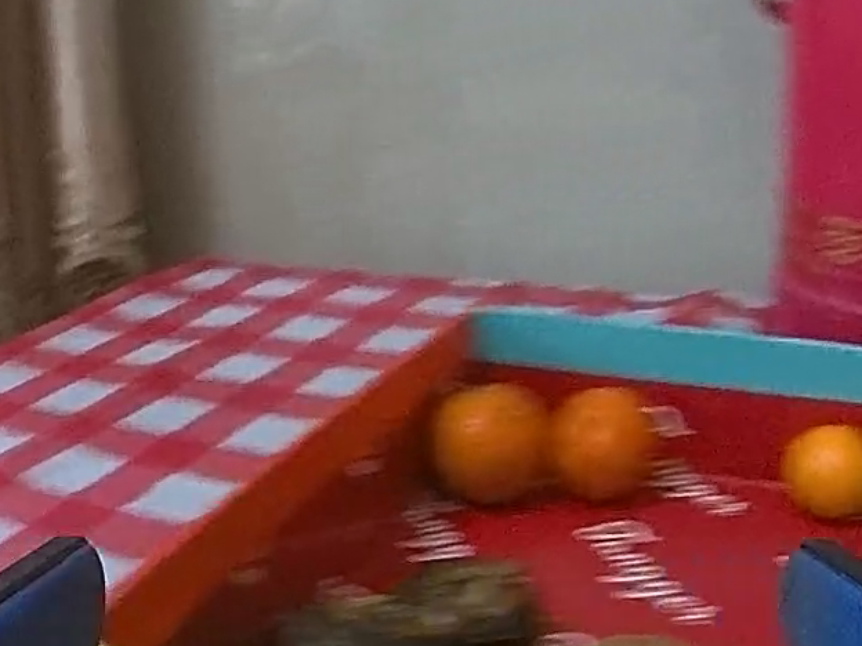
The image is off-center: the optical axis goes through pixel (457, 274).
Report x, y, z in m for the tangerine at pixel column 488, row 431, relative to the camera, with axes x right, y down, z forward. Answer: (0.014, 0.045, 0.349)
